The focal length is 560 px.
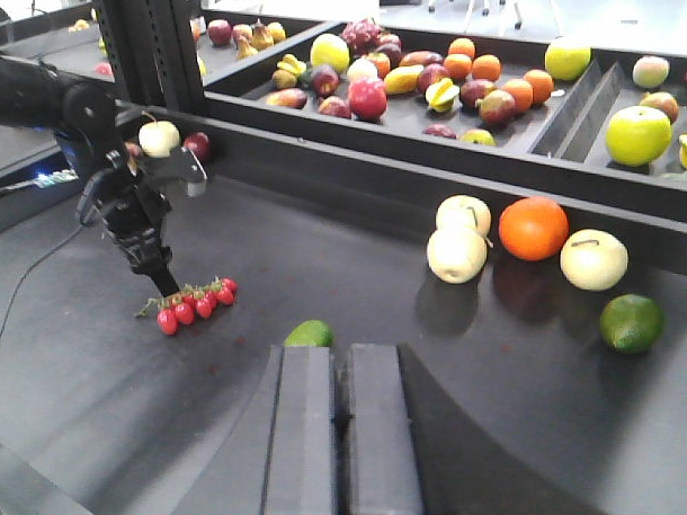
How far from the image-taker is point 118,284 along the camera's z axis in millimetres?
823

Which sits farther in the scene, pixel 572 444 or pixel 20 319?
pixel 20 319

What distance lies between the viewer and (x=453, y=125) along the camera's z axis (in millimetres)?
1230

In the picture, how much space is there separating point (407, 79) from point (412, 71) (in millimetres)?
25

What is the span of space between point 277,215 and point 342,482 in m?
0.895

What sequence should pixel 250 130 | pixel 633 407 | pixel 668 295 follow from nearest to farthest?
pixel 633 407 → pixel 668 295 → pixel 250 130

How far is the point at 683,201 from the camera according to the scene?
0.842 m

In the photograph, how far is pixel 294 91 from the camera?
1293 mm

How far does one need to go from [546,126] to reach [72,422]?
0.948 meters

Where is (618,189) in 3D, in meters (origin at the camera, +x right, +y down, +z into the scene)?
(0.434, -0.107, 0.884)

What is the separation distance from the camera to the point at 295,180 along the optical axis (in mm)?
1063

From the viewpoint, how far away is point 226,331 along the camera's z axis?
0.734 m

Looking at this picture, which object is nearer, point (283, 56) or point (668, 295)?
point (668, 295)

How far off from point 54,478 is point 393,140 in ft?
2.493

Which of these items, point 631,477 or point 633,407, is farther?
point 633,407

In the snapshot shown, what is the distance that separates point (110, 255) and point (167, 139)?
0.336 metres

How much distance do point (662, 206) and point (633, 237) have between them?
0.115 m

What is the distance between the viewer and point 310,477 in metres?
0.080

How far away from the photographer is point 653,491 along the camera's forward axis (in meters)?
0.534

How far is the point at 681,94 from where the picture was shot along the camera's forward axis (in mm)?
1314

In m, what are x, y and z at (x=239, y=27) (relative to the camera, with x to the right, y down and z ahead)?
(-0.338, -0.747, 1.780)

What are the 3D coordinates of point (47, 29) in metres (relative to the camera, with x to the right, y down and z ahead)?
(-1.125, -0.868, 2.090)

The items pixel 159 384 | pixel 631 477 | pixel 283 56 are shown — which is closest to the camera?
pixel 631 477
